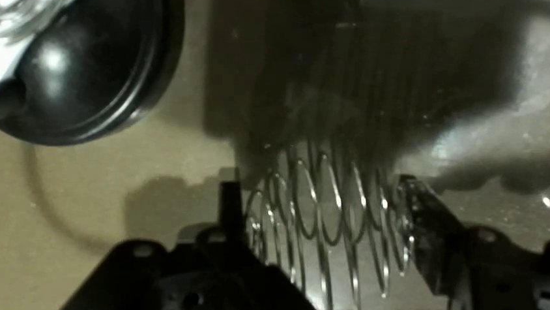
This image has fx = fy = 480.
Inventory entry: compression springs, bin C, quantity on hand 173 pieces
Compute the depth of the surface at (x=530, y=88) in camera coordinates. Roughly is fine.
approx. 7 inches

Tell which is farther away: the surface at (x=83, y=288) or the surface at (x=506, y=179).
the surface at (x=506, y=179)

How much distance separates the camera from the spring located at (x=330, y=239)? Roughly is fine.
approx. 7 inches

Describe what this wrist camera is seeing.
A shiny metal coil is at the bottom of the view, between the dark jaws of a gripper. A round, glossy black object sits in the upper left corner on a dull tan or greyish surface. Dark shadows cover much of the upper part of the picture.

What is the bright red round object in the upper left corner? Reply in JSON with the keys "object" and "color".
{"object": "a round, glossy object, not bright red", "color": "black"}

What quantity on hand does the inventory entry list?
173 pieces

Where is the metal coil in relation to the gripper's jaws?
The coil is between the two dark jaws.

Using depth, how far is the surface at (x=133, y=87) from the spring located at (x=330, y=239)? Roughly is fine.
approx. 4 inches

